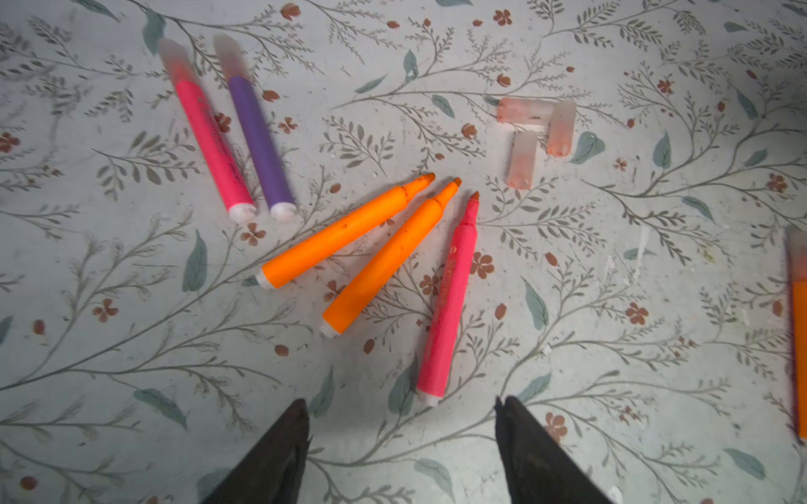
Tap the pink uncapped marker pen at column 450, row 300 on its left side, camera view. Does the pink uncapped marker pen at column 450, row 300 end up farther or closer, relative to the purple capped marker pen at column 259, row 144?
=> Farther
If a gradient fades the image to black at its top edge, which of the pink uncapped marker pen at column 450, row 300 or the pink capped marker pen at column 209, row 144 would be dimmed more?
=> The pink capped marker pen
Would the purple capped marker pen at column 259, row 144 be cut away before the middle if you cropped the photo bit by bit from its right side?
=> No
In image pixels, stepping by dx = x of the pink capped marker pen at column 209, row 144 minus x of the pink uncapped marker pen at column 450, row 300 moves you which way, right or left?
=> Left
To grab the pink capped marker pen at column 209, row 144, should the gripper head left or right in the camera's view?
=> Left
